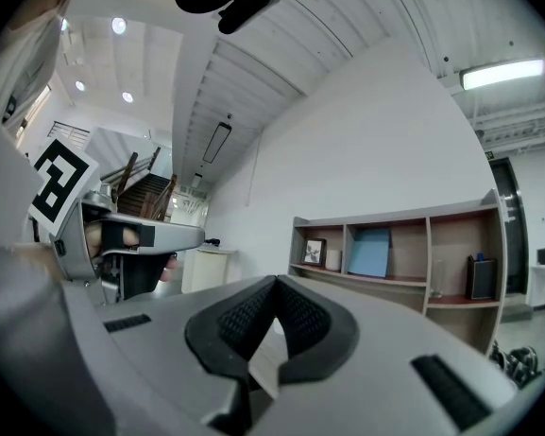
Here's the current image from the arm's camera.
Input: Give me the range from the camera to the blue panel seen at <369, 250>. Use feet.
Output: It's about 1.7 feet away.
